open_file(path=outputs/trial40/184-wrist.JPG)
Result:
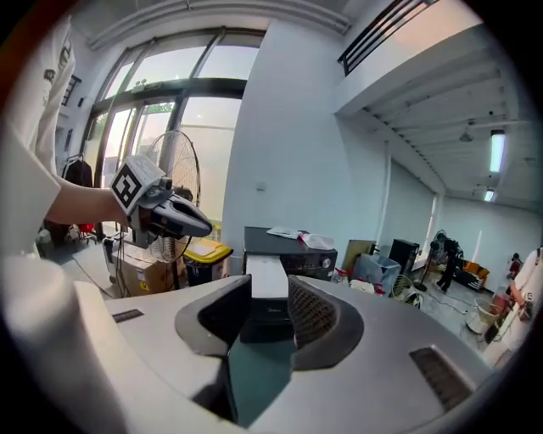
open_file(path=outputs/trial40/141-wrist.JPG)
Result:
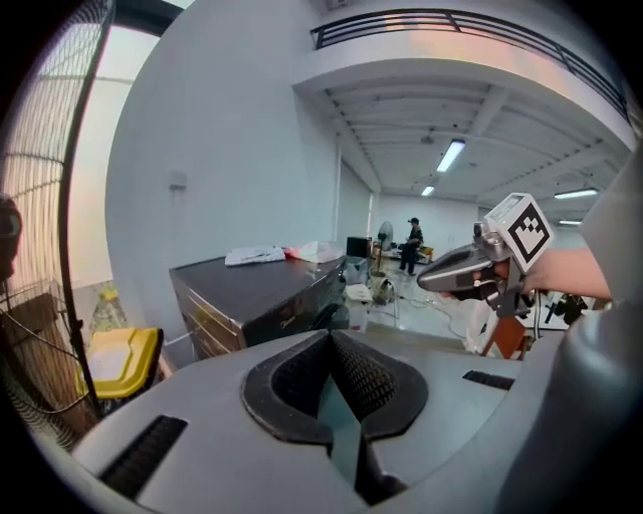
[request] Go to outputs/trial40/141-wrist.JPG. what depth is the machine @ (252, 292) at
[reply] Around 0.3 metres.
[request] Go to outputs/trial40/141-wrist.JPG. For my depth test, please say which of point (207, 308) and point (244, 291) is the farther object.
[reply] Point (244, 291).
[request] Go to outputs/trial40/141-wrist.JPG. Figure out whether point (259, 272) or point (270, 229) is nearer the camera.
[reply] Point (259, 272).
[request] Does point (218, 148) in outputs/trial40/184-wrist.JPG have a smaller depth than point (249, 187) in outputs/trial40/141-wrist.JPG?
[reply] No.
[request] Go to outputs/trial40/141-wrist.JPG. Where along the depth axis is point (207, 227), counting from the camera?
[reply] Around 0.8 metres.
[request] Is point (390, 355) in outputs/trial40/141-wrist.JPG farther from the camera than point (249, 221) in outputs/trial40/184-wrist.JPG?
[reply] No.
